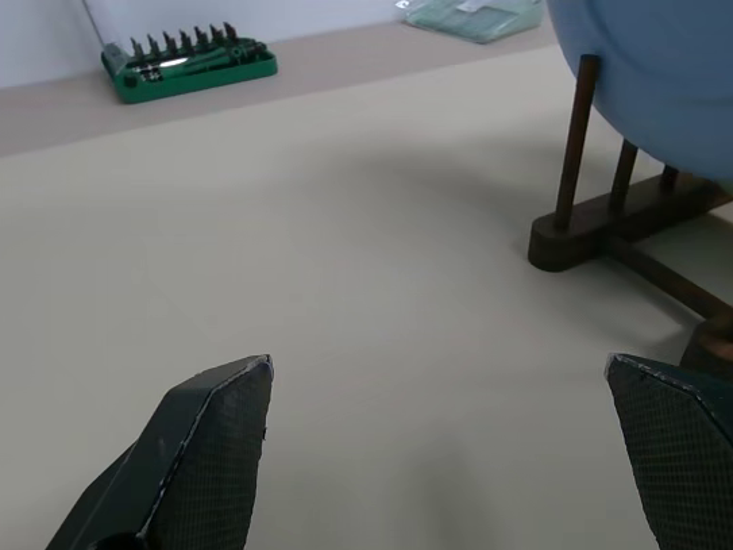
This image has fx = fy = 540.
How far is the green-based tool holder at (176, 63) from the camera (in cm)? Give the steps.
Actual span ≈ 15.0 cm
Endpoints: (110, 75), (267, 47)
Span in pixels = √((267 - 110)² + (75 - 47)²) = 159 px
Distance from the camera = focal length · actual span / span in pixels = 540 · 15.0 / 159 = 50.9 cm
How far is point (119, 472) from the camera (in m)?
0.06
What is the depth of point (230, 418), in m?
0.08
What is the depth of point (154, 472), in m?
0.06
